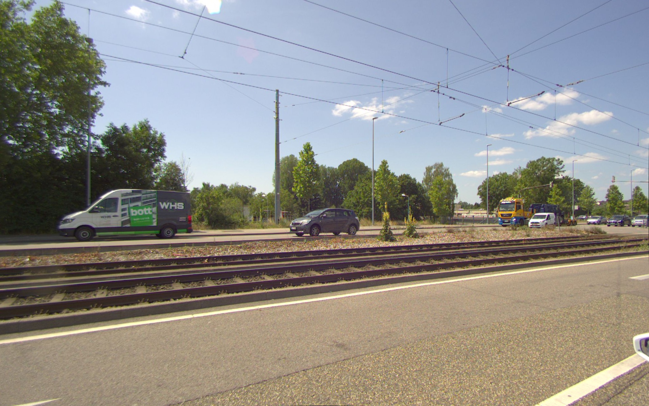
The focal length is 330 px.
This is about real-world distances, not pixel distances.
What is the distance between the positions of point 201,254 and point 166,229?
8687mm

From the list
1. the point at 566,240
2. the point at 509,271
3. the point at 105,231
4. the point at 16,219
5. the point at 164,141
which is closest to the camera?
the point at 509,271

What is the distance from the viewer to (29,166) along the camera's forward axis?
19.7 metres

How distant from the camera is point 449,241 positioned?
16594mm

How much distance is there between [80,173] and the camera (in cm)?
2228

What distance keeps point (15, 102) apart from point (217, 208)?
44.9ft

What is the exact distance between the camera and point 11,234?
1757cm

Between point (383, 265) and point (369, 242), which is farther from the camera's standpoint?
point (369, 242)

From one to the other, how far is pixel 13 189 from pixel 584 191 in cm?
9327

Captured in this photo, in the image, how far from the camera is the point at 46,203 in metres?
20.5

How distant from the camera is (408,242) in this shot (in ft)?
49.7

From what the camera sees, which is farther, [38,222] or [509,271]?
[38,222]

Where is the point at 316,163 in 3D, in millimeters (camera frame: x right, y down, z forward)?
(-1101, -4097, 33608)

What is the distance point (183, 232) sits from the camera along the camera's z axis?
18.4 meters

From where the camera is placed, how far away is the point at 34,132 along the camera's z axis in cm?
2024

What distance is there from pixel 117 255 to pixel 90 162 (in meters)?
16.7

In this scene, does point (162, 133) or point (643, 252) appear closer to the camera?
point (643, 252)

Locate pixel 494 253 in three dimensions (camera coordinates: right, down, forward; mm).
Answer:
(6315, 1745, 12587)

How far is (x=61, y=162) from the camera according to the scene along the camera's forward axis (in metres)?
22.0

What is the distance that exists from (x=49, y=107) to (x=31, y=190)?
5299 mm

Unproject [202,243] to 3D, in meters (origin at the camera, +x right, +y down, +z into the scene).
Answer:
(-4.62, 1.33, 12.31)

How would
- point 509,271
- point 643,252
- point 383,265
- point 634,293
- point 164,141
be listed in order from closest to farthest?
point 634,293, point 509,271, point 383,265, point 643,252, point 164,141

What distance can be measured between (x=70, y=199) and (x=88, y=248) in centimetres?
1464
